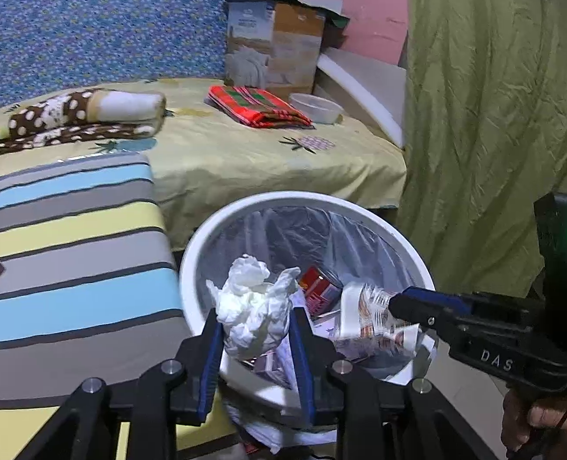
Point column 145, row 70 — depth? Roughly is fine. Don't use digits.
One hundred five centimetres
What depth would a depth sensor at the camera report for point column 396, row 324? Roughly is fine. Don't use digits.
Seventeen centimetres
I'd like to know which is nearer the camera: point column 257, row 144 or point column 175, row 404.
Point column 175, row 404
Roughly how far is point column 145, row 70 from point column 257, row 144 in the actual scene? Roughly is fine. Don't use digits.
Ninety-three centimetres
Checking: how far is point column 467, row 130 from my camera right now? Roughly is fine. Don't use digits.
Seventy-one centimetres
distance camera point column 239, row 368
Roughly is fine. Don't use digits.
Sixteen centimetres
What's the spatial distance between point column 55, row 115 and point column 396, row 324? Roughly is fine. Don't use digits.
Eighty-one centimetres
